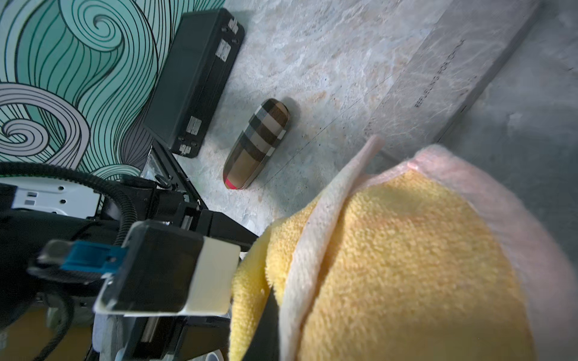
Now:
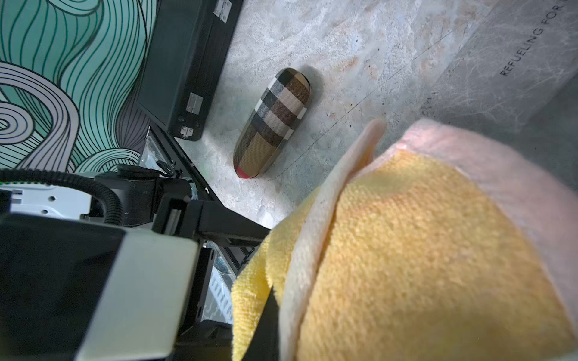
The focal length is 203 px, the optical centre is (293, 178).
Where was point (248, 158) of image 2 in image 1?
[235, 172]
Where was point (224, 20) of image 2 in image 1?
[224, 59]
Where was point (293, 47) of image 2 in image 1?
[278, 83]
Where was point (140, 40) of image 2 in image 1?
[152, 73]
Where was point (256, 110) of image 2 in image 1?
[244, 131]
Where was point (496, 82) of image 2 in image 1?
[412, 112]
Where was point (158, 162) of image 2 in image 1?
[156, 176]
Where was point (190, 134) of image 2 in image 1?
[188, 151]
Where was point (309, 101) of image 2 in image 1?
[288, 124]
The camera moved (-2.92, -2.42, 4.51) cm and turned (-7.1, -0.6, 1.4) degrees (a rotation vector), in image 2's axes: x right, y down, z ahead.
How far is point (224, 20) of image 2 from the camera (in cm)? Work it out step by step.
Match in image 1: (224, 59)
Lens distortion: small, but non-square pixels can throw off triangulation
Estimated depth ≈ 36.7 cm
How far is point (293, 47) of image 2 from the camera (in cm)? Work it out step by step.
Match in image 1: (278, 83)
Lens distortion: small, but non-square pixels can throw off triangulation
Estimated depth ≈ 30.8 cm
